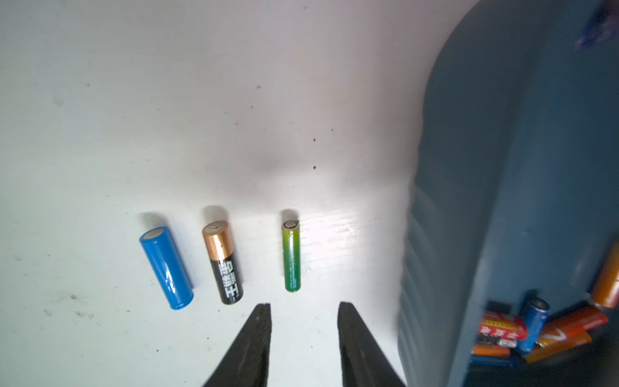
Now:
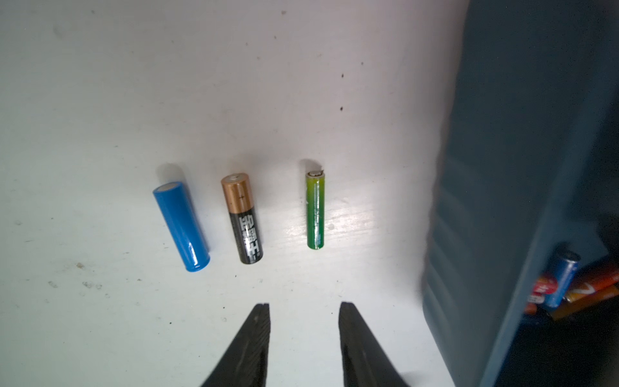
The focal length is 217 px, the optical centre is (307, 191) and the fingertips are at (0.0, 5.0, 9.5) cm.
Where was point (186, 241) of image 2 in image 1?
[171, 281]
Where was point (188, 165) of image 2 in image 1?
[172, 213]
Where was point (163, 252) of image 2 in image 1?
[151, 287]
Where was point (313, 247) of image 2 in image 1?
[290, 290]
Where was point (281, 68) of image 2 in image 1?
[258, 133]
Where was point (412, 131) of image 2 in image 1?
[381, 188]
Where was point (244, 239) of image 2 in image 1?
[224, 283]
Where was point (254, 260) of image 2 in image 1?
[233, 301]
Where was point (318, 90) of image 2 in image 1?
[292, 151]
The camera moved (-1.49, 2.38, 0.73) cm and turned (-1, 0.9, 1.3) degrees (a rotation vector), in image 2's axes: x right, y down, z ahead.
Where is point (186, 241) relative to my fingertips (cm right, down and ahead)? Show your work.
Match in image 1: (171, 281)
Lens distortion: small
With the camera's turn undone = (171, 281) rotated by (1, -0.9, -1.3) degrees = (169, 281)
Shift in y = 281 - 241 = 40 px
Pixels from centre = 281 - 191 = 90 px
Depth = (focal length * move down - pixels from centre * move ahead) / shift = (217 * 2.38 - 90 * 0.73) / 40 = (516.46 - 65.7) / 40 = 450.76 / 40 = 11.3 cm
Right of the camera: about -6.3 cm
Down from the camera: about 2.4 cm
Offset = (right, down, depth) - fingertips = (-6.3, 2.4, 11.3) - (0.0, 5.0, 9.5) = (-6.3, -2.6, 1.8) cm
Between the fingers? no
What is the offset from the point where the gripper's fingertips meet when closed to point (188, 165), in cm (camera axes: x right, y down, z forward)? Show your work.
Match in image 1: (172, 213)
Lens distortion: small
With the camera's turn undone = (172, 213) rotated by (1, -0.9, -1.3) degrees = (168, 212)
Shift in y = 212 - 165 = 47 px
Pixels from centre = 212 - 191 = 21 px
Depth = (focal length * move down - pixels from centre * move ahead) / shift = (217 * 2.38 - 21 * 0.73) / 47 = (516.46 - 15.33) / 47 = 501.13 / 47 = 10.7 cm
Right of the camera = (x - centre x) * depth / focal length = (188 - 307) * 10.7 / 217 = -5.9 cm
Down from the camera = (y - centre y) * depth / focal length = (165 - 191) * 10.7 / 217 = -1.3 cm
Offset = (right, down, depth) - fingertips = (-5.9, -1.3, 10.7) - (0.0, 5.0, 9.5) = (-5.9, -6.3, 1.2) cm
Between the fingers? no
